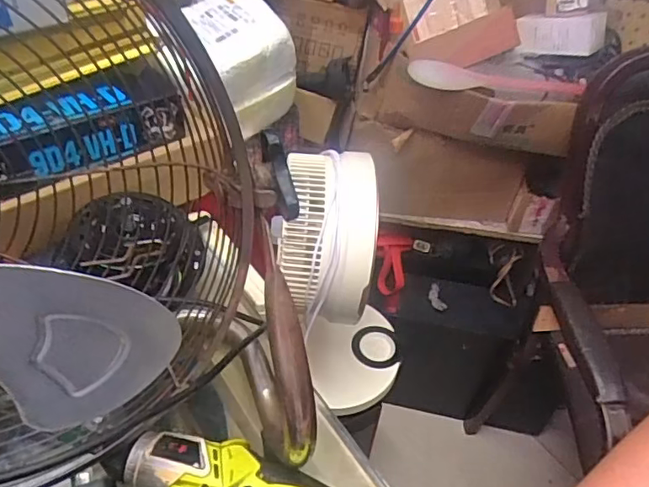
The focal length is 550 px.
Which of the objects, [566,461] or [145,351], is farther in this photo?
[566,461]

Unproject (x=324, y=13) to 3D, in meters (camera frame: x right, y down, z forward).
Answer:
(0.000, -0.435, 1.037)

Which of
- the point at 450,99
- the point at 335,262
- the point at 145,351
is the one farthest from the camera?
the point at 450,99

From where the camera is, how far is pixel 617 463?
1.127 ft

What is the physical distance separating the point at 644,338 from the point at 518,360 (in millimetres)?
254

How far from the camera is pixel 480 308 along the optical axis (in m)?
1.28

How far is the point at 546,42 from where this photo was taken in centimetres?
101.4

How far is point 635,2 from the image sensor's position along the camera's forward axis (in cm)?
106.2

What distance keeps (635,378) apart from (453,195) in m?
0.50

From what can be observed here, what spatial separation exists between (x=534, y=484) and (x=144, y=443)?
49.93 inches

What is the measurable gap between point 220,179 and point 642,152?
2.682 feet

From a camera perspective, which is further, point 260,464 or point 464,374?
point 464,374

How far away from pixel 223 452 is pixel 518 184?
910 mm

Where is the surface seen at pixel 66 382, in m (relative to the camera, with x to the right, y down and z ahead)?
(-0.161, 0.087, 0.339)

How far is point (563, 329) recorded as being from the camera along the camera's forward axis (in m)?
1.10

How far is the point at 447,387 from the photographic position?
1359 mm

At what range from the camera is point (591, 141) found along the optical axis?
0.87 m

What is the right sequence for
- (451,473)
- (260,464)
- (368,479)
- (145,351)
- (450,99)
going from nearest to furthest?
(145,351), (260,464), (368,479), (450,99), (451,473)

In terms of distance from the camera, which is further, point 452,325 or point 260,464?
point 452,325

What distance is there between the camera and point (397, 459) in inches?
56.04

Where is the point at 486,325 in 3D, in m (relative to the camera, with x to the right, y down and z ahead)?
(0.370, 0.188, 1.255)

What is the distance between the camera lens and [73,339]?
31.0 centimetres
